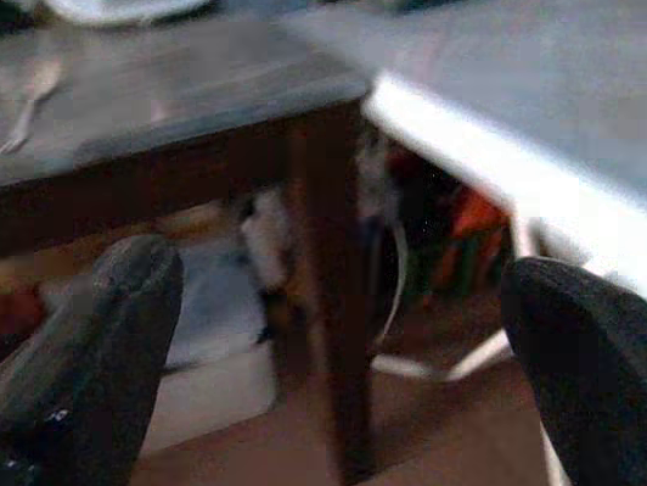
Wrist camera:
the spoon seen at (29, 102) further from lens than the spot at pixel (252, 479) Nope.
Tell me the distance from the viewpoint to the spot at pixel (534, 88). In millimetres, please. The depth is 338 mm.
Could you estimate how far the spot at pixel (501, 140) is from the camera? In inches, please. 11.3 in, roughly.
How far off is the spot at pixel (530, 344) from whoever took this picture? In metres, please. Roughly 0.093 m.
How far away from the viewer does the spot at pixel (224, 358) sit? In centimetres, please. About 85.4 cm from the camera.
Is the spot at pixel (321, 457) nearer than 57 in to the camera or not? Yep.
